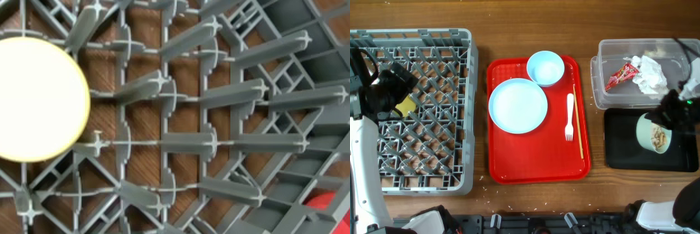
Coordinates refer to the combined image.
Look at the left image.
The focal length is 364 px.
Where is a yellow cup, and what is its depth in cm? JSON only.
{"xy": [26, 98], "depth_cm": 16.4}
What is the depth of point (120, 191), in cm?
28.3
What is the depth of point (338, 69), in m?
0.33
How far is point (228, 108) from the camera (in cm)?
33.8
